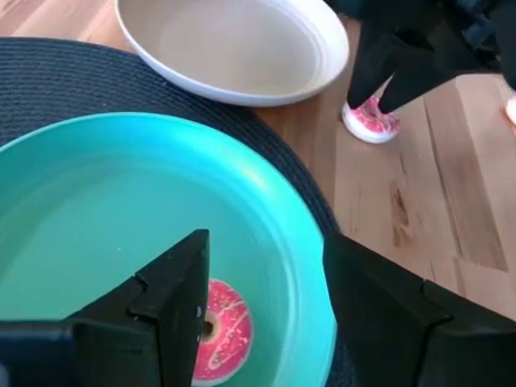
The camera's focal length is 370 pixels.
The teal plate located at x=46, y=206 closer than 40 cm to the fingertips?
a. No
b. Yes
b

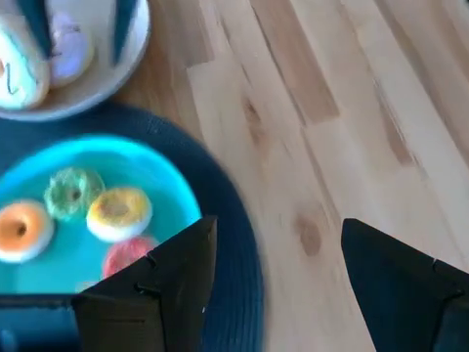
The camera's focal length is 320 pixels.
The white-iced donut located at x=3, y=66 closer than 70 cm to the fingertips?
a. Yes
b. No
a

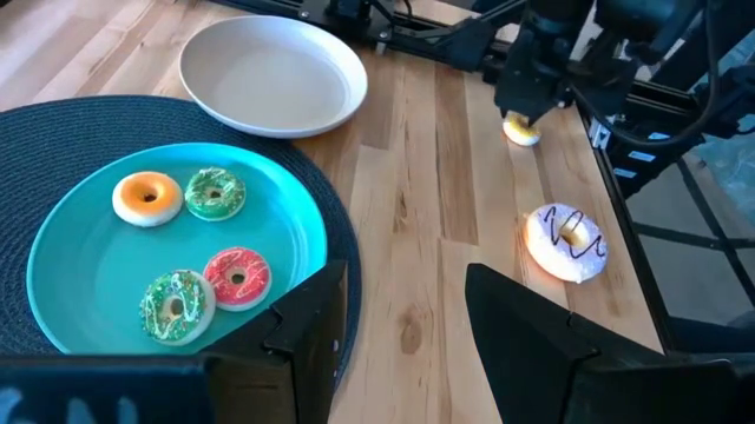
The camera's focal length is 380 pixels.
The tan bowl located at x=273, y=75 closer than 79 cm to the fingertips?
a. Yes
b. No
a

